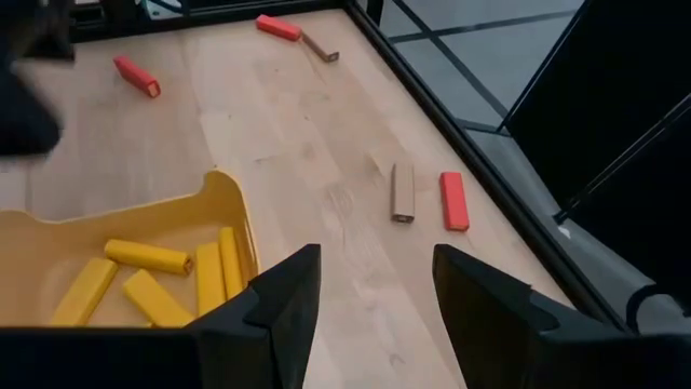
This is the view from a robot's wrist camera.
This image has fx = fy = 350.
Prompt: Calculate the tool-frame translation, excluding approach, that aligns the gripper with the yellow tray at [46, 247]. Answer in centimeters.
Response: left 27.6 and down 9.4

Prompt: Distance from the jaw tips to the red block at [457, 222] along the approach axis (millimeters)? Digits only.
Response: 255

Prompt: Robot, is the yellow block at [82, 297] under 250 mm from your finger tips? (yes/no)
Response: no

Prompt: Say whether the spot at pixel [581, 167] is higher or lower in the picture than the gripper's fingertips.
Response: higher

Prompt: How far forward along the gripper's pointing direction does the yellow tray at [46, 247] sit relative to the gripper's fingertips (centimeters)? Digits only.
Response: 17.3

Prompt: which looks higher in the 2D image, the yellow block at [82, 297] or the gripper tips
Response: the gripper tips

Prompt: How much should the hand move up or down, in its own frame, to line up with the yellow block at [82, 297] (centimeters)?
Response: down 13.1

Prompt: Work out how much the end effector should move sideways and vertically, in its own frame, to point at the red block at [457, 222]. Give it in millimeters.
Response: right 111 and down 107

